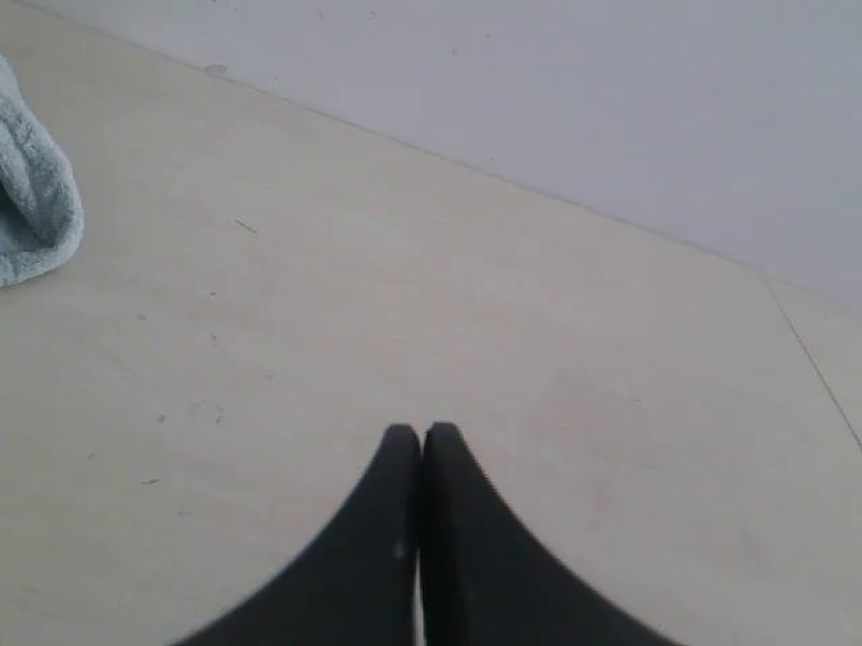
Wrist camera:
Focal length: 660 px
Prompt: is the towel located at (28, 203) on the gripper's right side
Yes or no?
Response: no

Prompt: Along the direction of approach, how far does the towel located at (28, 203) lie ahead of the tips?
Response: about 267 mm

